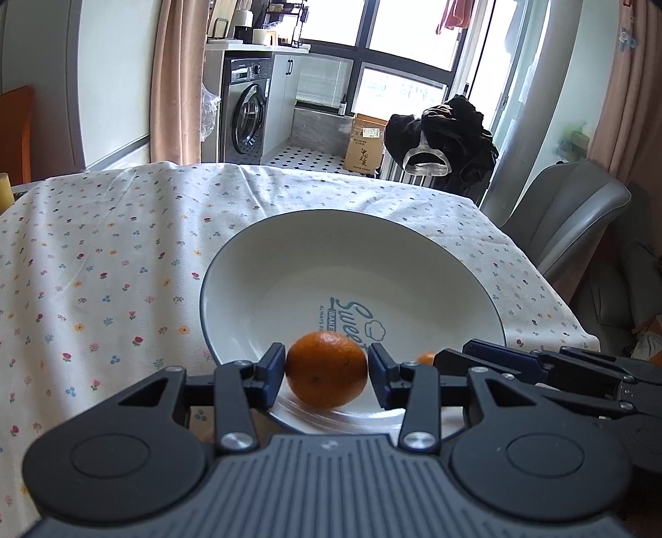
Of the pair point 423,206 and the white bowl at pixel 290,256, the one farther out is point 423,206.
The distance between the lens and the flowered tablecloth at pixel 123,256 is 230 mm.
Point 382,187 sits 439 mm from the camera.
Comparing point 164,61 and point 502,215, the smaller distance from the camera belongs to point 164,61.
